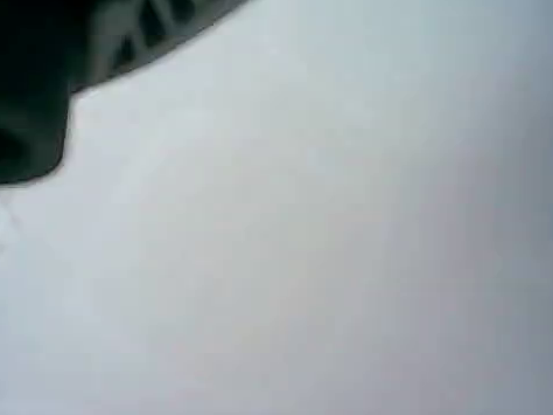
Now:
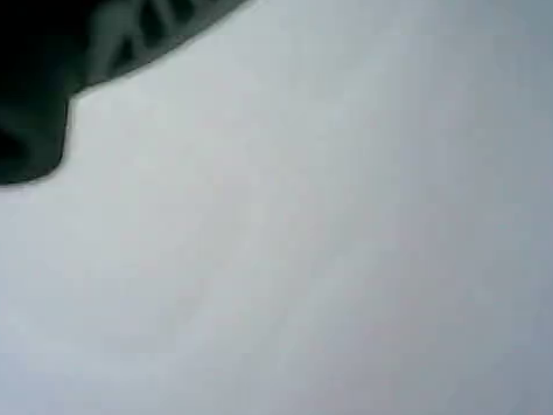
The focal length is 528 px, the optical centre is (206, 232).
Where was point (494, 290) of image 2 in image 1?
[450, 270]
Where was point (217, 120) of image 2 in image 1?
[167, 106]
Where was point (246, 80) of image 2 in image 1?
[195, 63]
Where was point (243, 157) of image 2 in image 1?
[194, 142]
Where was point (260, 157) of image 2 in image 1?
[212, 142]
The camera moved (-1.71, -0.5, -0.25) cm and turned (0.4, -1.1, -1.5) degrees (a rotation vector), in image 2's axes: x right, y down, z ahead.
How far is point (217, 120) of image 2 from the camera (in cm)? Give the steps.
Match in image 1: (167, 106)
Lens distortion: small
Without the rotation = (167, 106) rotated by (-0.4, 1.1, 1.5) degrees = (180, 109)
Parallax in x = 180 - 217 = -37 px
Pixels from centre = 180 - 206 = -26 px
Depth = (focal length * move right - pixels from centre * move ahead) / parallax = (528 * (-1.71) - (-26) * (-0.25)) / (-37) = (-902.88 - 6.5) / (-37) = -909.38 / (-37) = 24.6 cm
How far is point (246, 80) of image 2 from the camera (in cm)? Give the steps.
Match in image 1: (195, 63)
Lens distortion: small
Without the rotation = (195, 63) rotated by (-0.4, 1.1, 1.5) degrees = (210, 67)
Parallax in x = 210 - 246 = -36 px
Pixels from centre = 210 - 206 = 4 px
Depth = (focal length * move right - pixels from centre * move ahead) / parallax = (528 * (-1.71) - 4 * (-0.25)) / (-36) = (-902.88 - (-1)) / (-36) = -901.88 / (-36) = 25.1 cm
